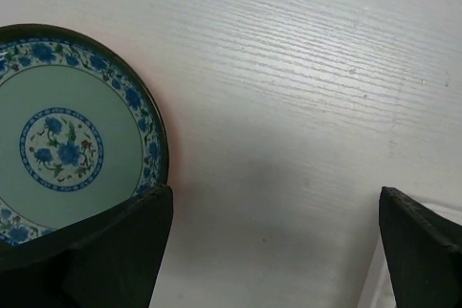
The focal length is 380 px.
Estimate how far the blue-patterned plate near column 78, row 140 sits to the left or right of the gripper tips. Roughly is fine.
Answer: 13 centimeters to the left
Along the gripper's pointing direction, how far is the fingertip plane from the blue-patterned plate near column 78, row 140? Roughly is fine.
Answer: 7 centimeters
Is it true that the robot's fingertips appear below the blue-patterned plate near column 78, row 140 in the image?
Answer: yes
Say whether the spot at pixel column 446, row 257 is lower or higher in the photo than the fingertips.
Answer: lower
